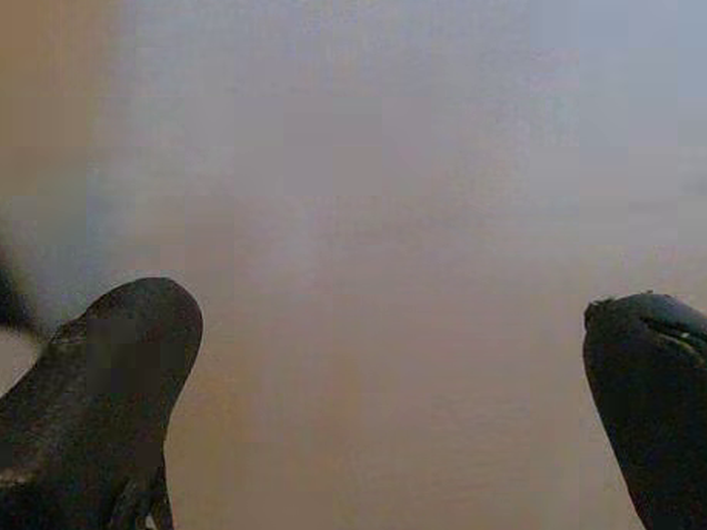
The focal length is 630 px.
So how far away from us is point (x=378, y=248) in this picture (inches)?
14.4 inches
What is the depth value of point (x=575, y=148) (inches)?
13.0 inches
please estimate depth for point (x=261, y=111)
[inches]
12.0 inches
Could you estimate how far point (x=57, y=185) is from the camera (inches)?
12.8 inches
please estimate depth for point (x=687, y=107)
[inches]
12.6 inches
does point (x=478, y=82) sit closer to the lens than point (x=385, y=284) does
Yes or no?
yes
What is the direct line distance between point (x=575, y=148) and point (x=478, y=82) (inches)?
2.6 inches
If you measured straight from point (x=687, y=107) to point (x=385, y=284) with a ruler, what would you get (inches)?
7.2 inches
